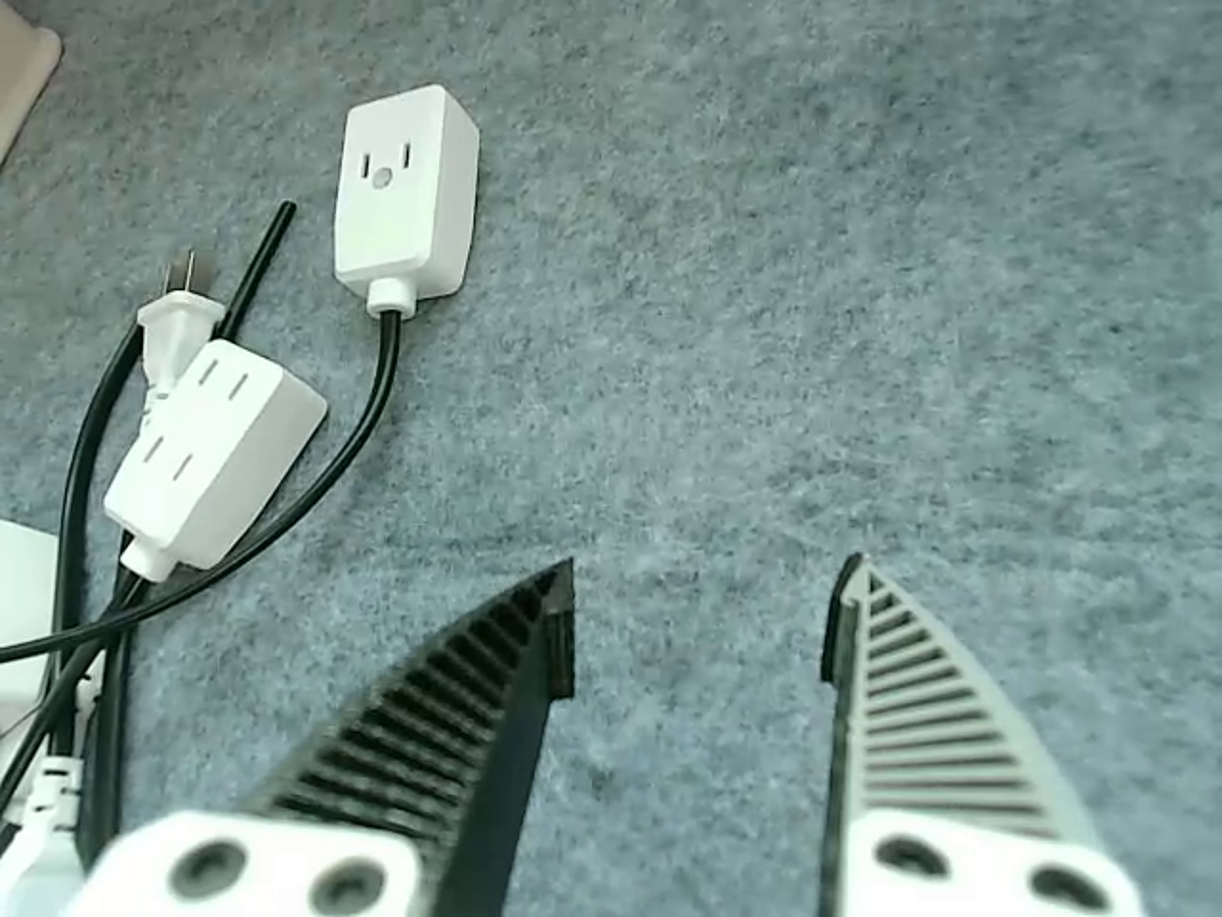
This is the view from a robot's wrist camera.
Quick one: is the plug at <405, 205> under 2 inches wide? Return a boolean.
True
